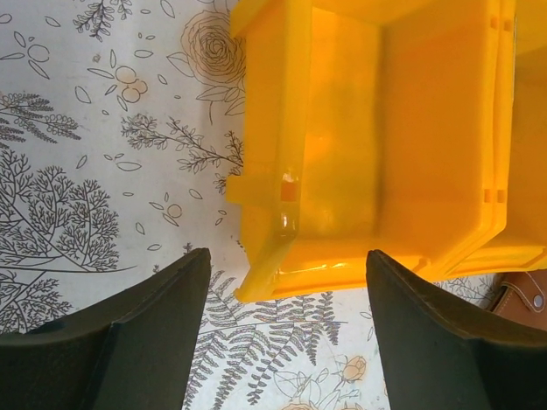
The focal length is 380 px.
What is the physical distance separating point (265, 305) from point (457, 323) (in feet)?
0.523

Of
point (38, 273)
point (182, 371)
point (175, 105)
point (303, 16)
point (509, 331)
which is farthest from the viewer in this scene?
point (175, 105)

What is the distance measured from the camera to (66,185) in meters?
0.182

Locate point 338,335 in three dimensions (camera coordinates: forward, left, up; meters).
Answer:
(0.245, -0.043, -0.086)

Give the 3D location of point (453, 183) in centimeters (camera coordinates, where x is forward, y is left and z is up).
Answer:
(19.7, -9.7, 1.2)

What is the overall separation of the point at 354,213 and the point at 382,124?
0.063 m

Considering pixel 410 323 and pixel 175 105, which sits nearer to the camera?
pixel 410 323

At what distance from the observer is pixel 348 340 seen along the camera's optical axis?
24.9 cm

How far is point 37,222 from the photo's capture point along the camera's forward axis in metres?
0.178

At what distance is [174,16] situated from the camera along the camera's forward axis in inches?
7.82

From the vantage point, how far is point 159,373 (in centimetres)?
9.6

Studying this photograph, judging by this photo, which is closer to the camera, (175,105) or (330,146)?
(175,105)

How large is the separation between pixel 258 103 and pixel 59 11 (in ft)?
0.328

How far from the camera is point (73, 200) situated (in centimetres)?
18.3

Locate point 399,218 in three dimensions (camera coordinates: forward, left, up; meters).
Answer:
(0.235, -0.080, -0.009)

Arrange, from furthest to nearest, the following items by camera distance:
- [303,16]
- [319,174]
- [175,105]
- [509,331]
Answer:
[319,174] > [175,105] > [303,16] > [509,331]

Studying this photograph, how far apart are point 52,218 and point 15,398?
0.482ft

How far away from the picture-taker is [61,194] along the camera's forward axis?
7.14 inches

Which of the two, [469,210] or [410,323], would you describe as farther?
[469,210]

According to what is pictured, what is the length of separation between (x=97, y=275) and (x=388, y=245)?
16.0 centimetres

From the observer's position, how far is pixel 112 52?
18.8 centimetres

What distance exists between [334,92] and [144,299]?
0.602 ft

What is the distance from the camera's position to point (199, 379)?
21.0 centimetres
